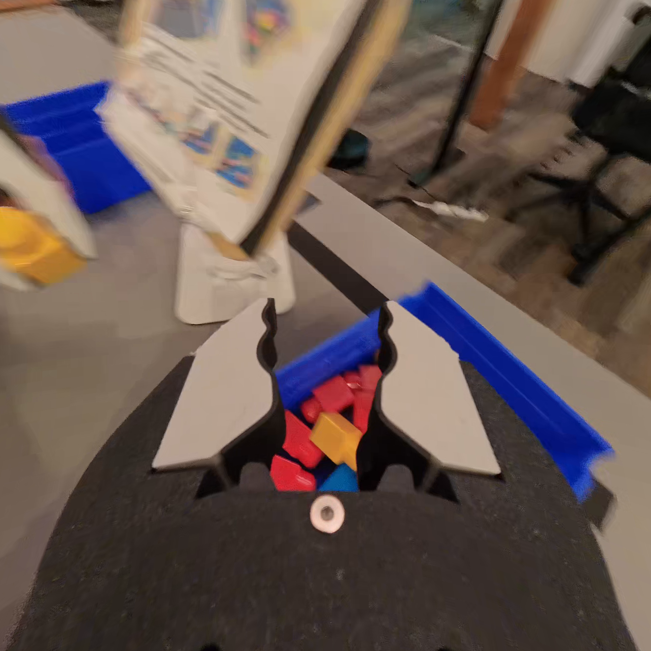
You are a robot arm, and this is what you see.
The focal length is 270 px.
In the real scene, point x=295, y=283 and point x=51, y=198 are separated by 279 millimeters, point to point.
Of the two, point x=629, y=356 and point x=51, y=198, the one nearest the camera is point x=51, y=198.
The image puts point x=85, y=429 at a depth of 314 millimeters.
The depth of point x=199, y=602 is 40 millimeters.
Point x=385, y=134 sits 2062 millimeters from the camera.
